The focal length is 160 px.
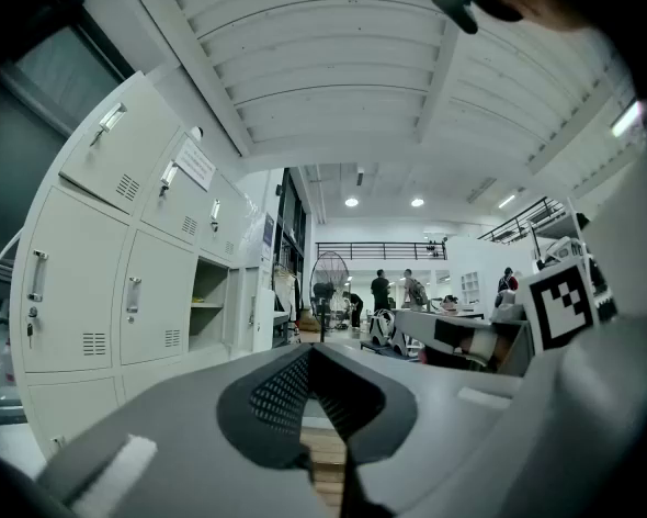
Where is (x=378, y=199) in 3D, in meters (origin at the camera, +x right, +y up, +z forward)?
(2.067, 2.234, 5.870)

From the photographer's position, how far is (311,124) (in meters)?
1.43

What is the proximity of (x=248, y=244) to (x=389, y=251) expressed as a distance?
6.18 m

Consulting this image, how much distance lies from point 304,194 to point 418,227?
4.90 metres

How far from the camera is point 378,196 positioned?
18.983ft

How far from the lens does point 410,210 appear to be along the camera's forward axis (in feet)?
20.39

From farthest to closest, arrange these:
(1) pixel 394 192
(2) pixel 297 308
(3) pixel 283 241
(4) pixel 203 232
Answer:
(1) pixel 394 192
(3) pixel 283 241
(2) pixel 297 308
(4) pixel 203 232

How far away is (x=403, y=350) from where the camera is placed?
4.444 ft

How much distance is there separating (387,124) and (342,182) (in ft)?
13.14

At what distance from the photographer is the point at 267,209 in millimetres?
2301

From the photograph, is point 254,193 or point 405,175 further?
point 405,175

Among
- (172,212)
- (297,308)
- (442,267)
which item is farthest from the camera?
(442,267)

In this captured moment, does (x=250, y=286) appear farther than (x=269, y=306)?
No

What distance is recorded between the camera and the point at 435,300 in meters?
5.56

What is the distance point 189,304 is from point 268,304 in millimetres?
722

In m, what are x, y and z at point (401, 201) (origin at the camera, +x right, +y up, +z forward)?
(2.970, 2.191, 5.827)

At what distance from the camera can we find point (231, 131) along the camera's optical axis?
4.041 ft

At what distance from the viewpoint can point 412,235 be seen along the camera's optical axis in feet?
21.28

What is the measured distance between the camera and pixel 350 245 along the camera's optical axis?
662.6 centimetres

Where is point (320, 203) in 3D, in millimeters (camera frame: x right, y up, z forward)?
(-96, 2127, 6175)

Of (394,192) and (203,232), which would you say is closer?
(203,232)

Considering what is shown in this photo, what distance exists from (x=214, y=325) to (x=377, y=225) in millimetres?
6856

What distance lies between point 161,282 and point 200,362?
396 mm
